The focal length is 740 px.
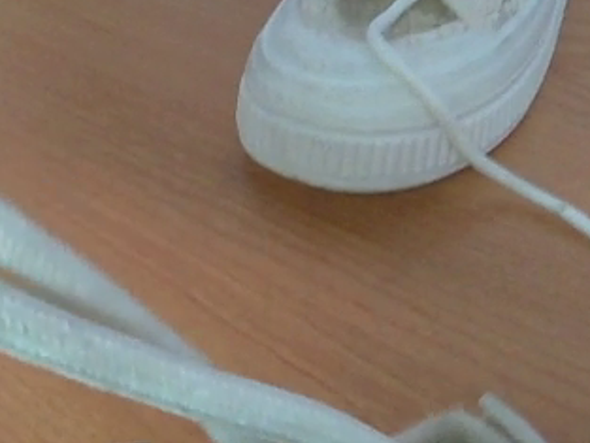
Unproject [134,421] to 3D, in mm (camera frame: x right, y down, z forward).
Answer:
(-50, 62, 225)

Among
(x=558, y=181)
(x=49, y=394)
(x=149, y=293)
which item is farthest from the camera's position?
(x=558, y=181)

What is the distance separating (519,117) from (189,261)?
5.31 inches

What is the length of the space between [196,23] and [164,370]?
309 mm

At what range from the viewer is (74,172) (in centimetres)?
29.5

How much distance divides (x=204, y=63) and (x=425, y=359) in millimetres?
173

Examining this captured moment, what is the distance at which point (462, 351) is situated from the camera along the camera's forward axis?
236 mm

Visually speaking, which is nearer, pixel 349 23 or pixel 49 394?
pixel 49 394

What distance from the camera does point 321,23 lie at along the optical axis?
0.27 metres

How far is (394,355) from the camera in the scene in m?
0.24

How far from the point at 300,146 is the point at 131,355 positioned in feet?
0.63

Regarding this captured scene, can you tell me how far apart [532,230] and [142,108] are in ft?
0.55

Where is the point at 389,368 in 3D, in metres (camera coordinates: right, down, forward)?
(0.029, 0.046, 0.233)

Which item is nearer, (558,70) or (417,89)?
(417,89)

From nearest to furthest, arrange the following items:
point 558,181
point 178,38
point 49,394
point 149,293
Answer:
point 49,394 < point 149,293 < point 558,181 < point 178,38

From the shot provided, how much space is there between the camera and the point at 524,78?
11.01 inches

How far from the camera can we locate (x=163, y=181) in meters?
0.29

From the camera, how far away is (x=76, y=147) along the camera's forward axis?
1.001 feet

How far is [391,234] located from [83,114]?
14.6cm

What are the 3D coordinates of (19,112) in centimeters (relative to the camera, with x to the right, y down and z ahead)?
(-12.3, -4.9, 32.1)

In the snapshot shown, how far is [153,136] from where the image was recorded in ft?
1.01

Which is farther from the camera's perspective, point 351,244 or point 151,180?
point 151,180

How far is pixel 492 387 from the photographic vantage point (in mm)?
228
